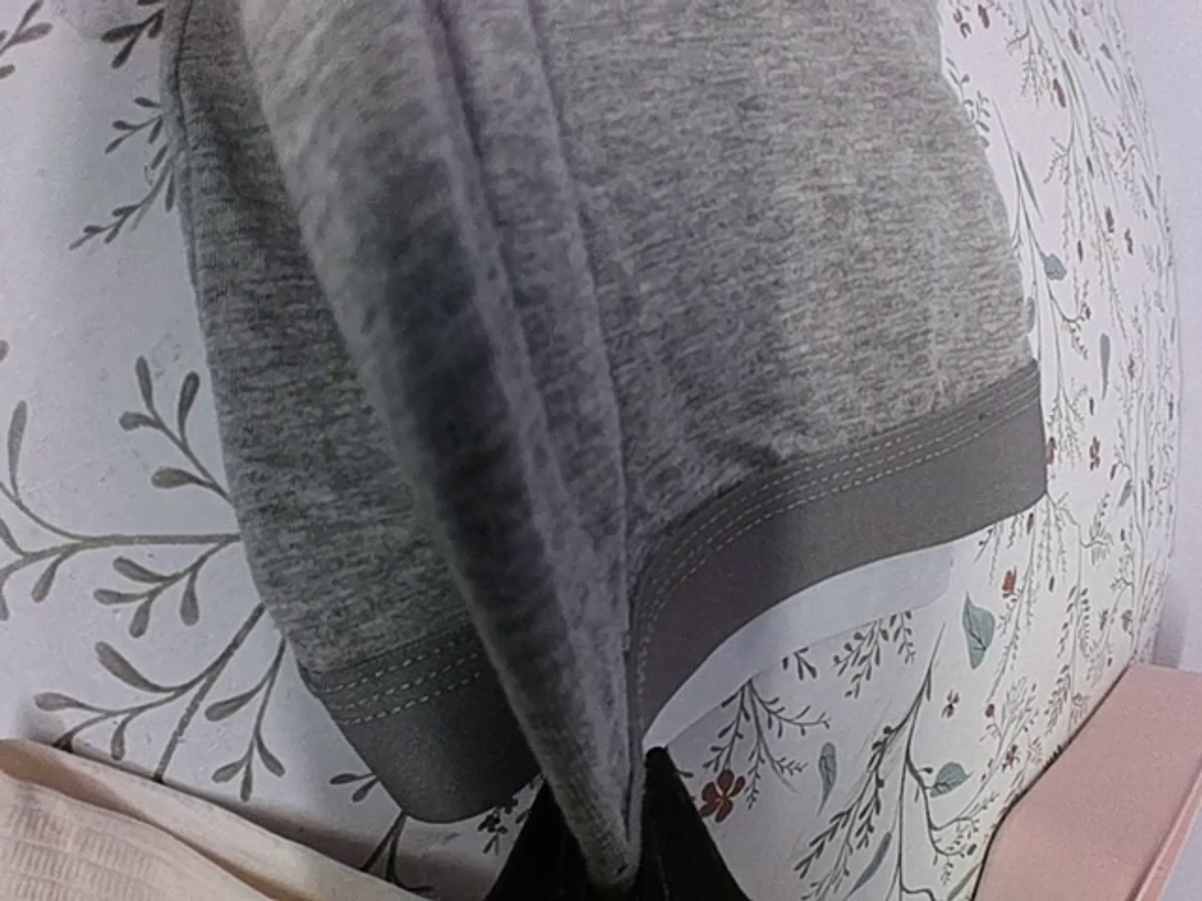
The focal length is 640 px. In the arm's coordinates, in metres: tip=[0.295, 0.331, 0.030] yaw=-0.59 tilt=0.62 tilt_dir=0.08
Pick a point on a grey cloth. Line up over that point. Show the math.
Grey cloth: pixel (662, 267)
Spot straight below the gripper: (555, 719)
Gap right in the picture ≈ 0.008 m
Gap up in the picture ≈ 0.078 m
Picture right, in the arm's axes = (cos(yaw), sin(yaw)) = (cos(-0.59), sin(-0.59)) = (0.831, -0.556)
Picture up, in the arm's axes = (-sin(yaw), cos(yaw)) = (0.556, 0.831)
Move = gap right × picture right + gap up × picture up = 0.008 × (0.831, -0.556) + 0.078 × (0.556, 0.831) = (0.050, 0.060) m
New position = tip + move = (0.295, 0.331) + (0.050, 0.060) = (0.345, 0.391) m
Distance to move = √(0.050² + 0.060²) = 0.078 m
Lined up to begin with (within 0.02 m)? 0.078 ≥ 0.02, so no
